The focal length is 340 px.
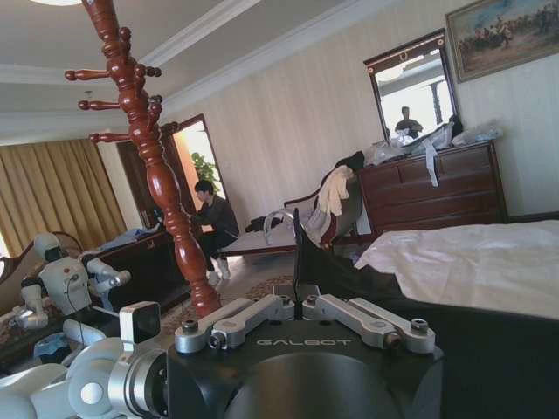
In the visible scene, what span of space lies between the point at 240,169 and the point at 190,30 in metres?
1.902

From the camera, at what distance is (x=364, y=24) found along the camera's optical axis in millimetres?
3427

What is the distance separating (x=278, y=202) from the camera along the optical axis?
14.982ft

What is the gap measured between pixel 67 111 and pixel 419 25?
4261mm

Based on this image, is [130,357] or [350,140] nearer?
[130,357]

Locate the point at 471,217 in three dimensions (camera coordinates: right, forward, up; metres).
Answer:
(1.690, 2.928, -0.054)

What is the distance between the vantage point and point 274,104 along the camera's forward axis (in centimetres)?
421.1

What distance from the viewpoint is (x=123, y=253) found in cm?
321.2

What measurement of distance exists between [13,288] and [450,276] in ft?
14.045

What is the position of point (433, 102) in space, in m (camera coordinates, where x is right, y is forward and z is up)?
(1.510, 3.237, 1.041)

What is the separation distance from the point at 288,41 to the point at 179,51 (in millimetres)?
1248

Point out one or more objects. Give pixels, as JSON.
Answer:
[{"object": "jacket", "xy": [299, 249]}]

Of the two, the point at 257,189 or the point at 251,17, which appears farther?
the point at 257,189

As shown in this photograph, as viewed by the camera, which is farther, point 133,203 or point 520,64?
point 133,203

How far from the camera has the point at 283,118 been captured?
419.5 cm

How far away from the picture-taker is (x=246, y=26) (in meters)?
3.352

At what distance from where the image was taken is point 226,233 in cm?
416.0

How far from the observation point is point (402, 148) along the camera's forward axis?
3165 millimetres
